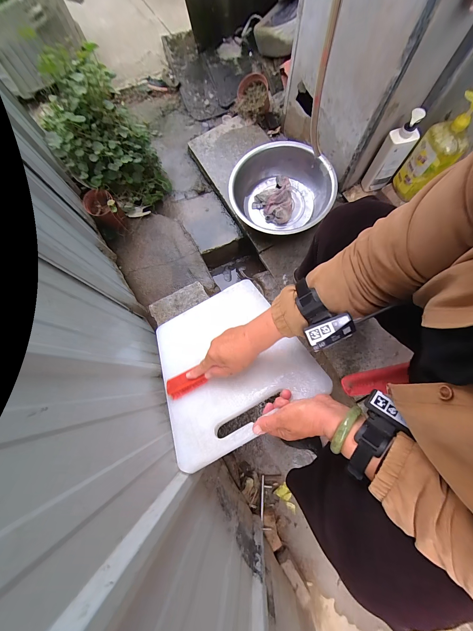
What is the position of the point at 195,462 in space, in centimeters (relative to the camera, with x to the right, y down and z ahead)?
(-6.7, 24.0, 40.0)

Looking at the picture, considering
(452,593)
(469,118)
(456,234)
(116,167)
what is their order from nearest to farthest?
(456,234)
(452,593)
(469,118)
(116,167)

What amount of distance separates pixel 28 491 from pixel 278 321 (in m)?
0.33

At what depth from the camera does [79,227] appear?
2.195ft

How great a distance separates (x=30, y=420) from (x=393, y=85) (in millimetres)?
938

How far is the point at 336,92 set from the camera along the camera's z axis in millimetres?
734

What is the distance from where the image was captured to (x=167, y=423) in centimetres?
47.6

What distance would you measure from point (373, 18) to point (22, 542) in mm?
1040

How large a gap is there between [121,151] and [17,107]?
34.1cm

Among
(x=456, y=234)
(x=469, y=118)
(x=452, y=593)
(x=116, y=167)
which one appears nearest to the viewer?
(x=456, y=234)

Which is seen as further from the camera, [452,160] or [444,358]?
[452,160]

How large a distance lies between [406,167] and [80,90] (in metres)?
0.98

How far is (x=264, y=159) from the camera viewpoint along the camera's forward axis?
884mm

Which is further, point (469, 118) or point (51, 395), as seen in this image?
point (469, 118)

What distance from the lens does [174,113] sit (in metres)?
1.11

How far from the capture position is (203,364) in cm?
47.0

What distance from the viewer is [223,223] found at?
97.0cm

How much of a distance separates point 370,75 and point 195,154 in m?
0.64

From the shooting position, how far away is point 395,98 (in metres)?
0.63

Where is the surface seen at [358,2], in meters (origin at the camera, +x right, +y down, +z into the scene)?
(0.269, -0.686, 0.544)

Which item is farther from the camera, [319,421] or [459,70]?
[459,70]

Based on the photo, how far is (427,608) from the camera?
25.2cm

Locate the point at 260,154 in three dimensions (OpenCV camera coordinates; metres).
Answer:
(0.085, -0.567, 0.871)
